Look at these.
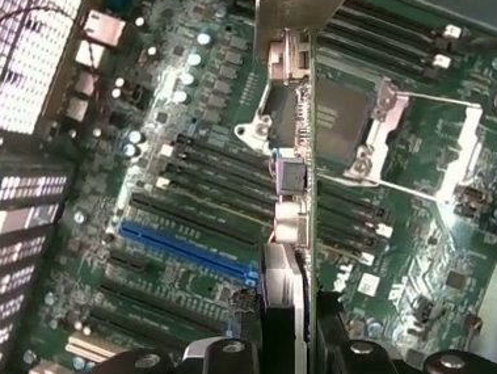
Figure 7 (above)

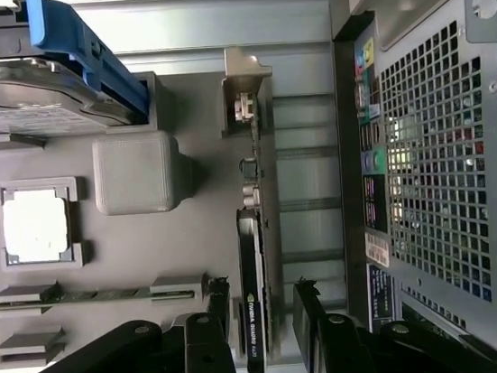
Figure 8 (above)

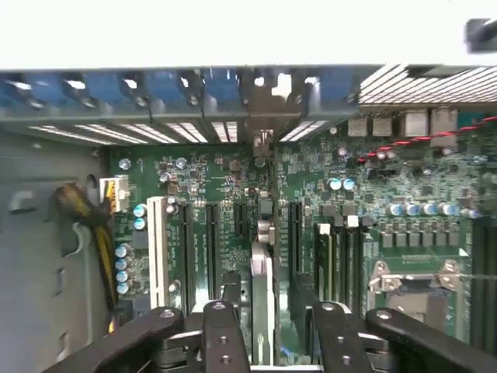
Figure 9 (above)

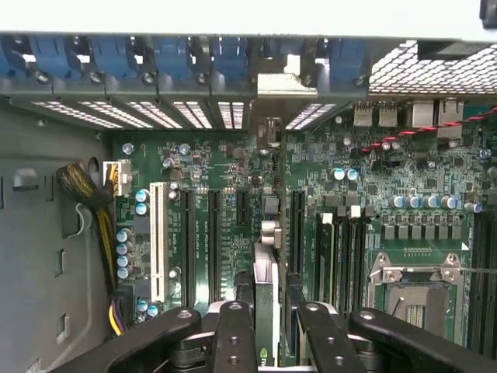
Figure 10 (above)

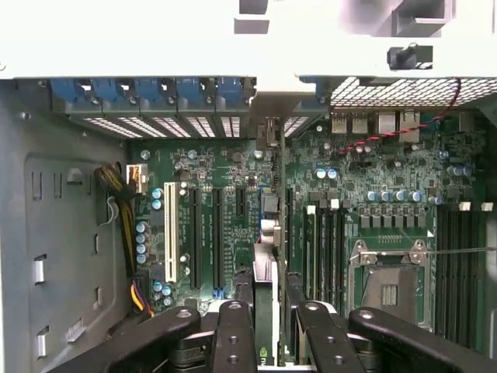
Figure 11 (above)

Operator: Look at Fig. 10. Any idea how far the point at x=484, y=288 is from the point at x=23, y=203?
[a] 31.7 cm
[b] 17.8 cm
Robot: a
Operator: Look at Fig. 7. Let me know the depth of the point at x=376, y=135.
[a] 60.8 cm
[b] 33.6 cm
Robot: b
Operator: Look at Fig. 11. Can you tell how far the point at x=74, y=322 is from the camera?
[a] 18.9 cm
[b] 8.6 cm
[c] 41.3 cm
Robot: a
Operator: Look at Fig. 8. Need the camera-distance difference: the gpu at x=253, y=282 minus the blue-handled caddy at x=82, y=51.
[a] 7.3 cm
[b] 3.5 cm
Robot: a
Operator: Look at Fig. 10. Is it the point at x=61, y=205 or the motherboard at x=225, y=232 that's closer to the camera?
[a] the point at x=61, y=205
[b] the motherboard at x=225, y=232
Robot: a
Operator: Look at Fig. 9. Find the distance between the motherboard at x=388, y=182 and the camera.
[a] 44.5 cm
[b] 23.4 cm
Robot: b
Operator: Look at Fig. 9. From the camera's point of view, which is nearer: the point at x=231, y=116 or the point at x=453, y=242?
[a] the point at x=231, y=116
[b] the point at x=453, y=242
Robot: a
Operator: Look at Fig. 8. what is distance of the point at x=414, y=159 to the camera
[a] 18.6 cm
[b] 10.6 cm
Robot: a
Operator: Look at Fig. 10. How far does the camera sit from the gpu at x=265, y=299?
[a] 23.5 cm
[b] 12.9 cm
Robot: b
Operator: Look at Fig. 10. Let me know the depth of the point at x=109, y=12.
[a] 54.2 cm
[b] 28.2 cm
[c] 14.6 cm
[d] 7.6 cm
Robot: d
